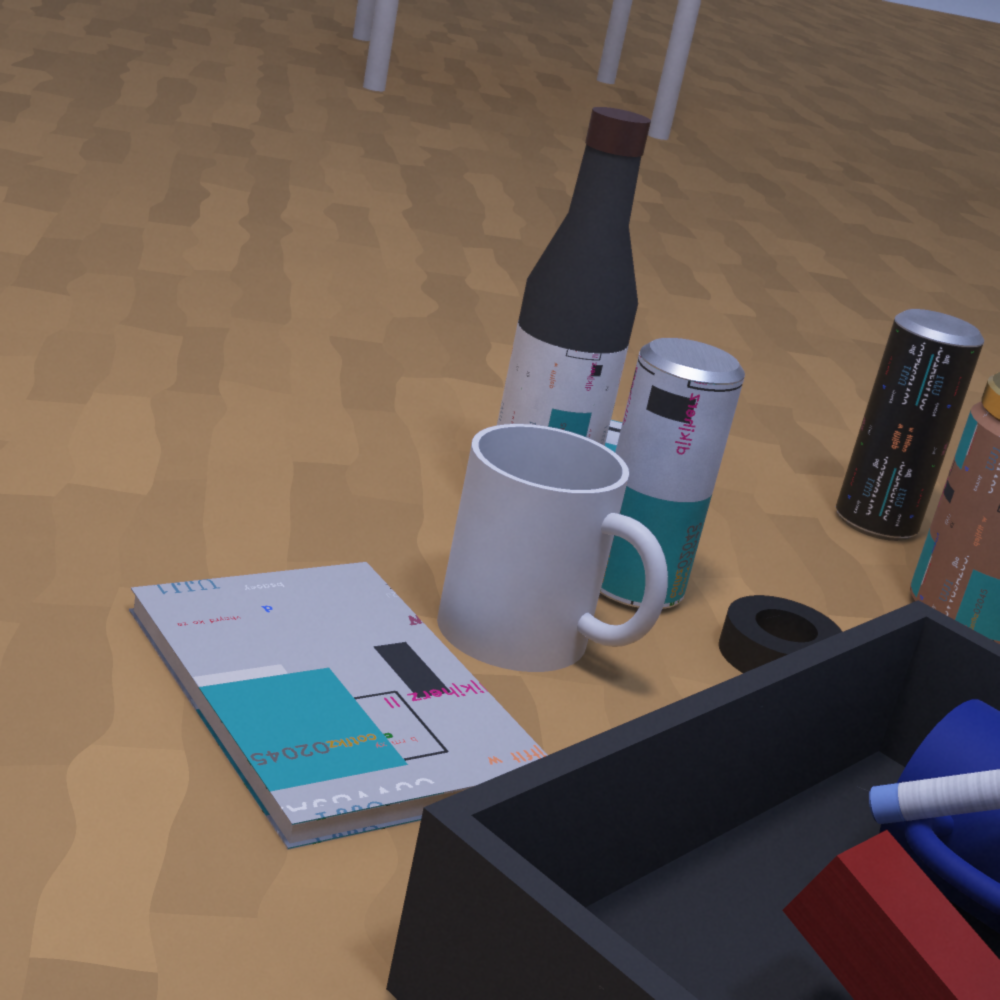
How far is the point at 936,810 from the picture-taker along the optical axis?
54.6 cm

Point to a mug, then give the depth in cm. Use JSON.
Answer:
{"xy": [541, 550], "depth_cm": 67.8}

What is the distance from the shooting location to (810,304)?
4.556 feet

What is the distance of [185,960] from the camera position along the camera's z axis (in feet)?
1.635

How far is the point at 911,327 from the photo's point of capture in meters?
0.879

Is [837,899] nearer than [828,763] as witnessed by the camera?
Yes

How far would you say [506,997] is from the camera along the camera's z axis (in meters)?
0.460

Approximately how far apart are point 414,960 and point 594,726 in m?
0.203

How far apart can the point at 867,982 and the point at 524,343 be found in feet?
1.317

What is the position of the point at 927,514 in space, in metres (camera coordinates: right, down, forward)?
(0.276, 0.009, 0.978)

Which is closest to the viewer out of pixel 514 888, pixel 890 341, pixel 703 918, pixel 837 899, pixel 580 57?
pixel 514 888

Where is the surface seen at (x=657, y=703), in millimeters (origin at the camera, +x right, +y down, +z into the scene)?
(73, 94, 702)

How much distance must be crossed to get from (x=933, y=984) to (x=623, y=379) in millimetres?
680

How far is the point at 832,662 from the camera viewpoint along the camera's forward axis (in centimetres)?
61.7

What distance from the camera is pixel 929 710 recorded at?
2.207ft

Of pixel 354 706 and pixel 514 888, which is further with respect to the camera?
pixel 354 706

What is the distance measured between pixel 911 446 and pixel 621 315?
22.6 cm

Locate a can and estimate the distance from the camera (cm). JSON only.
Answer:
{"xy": [671, 458], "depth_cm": 74.1}

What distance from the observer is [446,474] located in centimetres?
89.1
